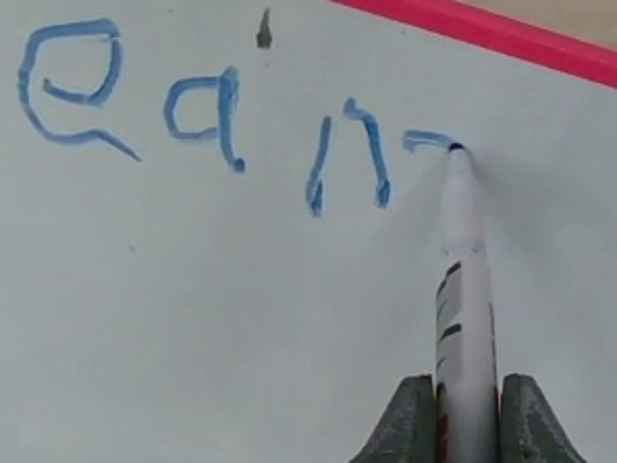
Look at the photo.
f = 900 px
**Question:** Find the distance between the surface at (601, 208) and the surface at (188, 312). Use inches. Number only.
**Answer:** 3.9

**Question:** Find the distance between the surface at (42, 383) and the surface at (514, 366). Use inches. Number only.
**Answer:** 4.8

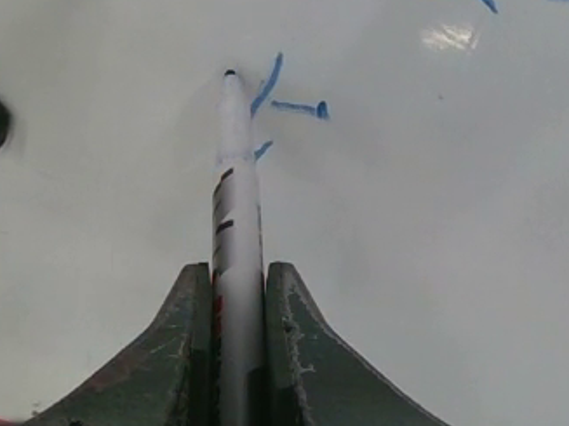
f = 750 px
**Question:** Find the distance between the surface at (86, 176) and the surface at (531, 376). Use inches. Number only.
**Answer:** 6.0

**Question:** Find the distance between the surface at (420, 167) and the surface at (508, 355). Use inches. Number only.
**Answer:** 3.2

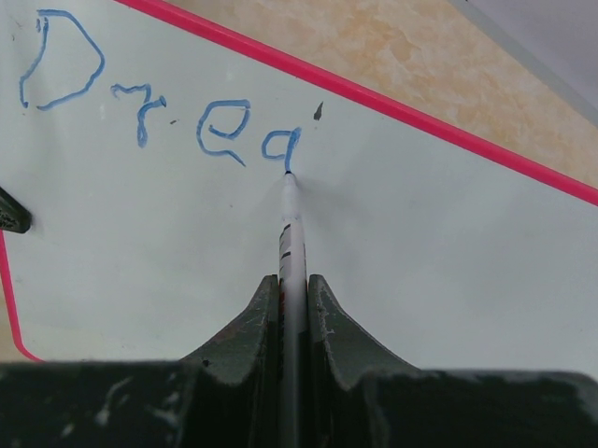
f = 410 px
**Question:** Find the distance between the surface at (587, 232) and the surface at (342, 259). Use inches. Number only.
**Answer:** 4.6

**Question:** Find the distance between the surface at (529, 281) and the surface at (507, 300). Use inches. Number only.
**Answer:** 0.6

